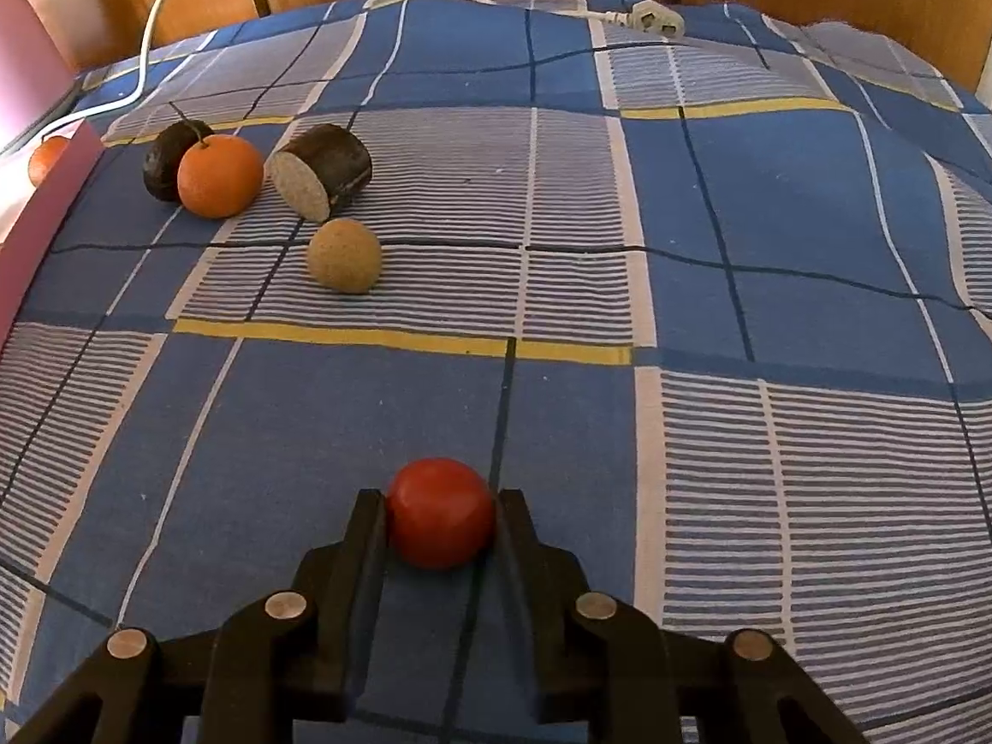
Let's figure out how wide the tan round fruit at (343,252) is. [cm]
I'd estimate 2.6 centimetres.
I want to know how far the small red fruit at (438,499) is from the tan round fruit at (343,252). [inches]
That's roughly 3.7 inches.
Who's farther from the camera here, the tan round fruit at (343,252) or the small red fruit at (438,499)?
The tan round fruit, it's more distant.
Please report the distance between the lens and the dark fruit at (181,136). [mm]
212 millimetres or so.
